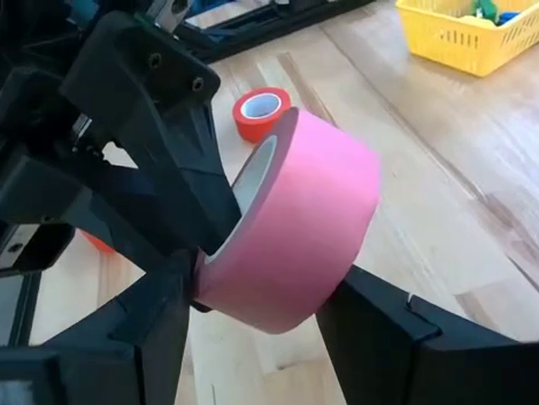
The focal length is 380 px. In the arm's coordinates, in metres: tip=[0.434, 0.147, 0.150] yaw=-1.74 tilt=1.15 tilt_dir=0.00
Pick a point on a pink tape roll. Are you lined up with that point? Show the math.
Pink tape roll: pixel (306, 185)
Spot straight below the gripper: (259, 269)
Error right in the picture ≈ 0.020 m
Error up in the picture ≈ -0.002 m
Picture right, in the arm's axes = (cos(yaw), sin(yaw)) = (cos(-1.74), sin(-1.74)) = (-0.168, -0.986)
Picture up, in the arm's axes = (-sin(yaw), cos(yaw)) = (0.986, -0.168)
Move = error right × picture right + error up × picture up = 0.020 × (-0.168, -0.986) + (-0.002) × (0.986, -0.168) = (-0.005, -0.019) m
Target = tip + move = (0.434, 0.147) + (-0.005, -0.019) = (0.429, 0.128) m
Distance to move = √((-0.005)² + (-0.019)²) = 0.01965 m
Lined up (within 0.02 m)? 0.01965 < 0.02, so yes
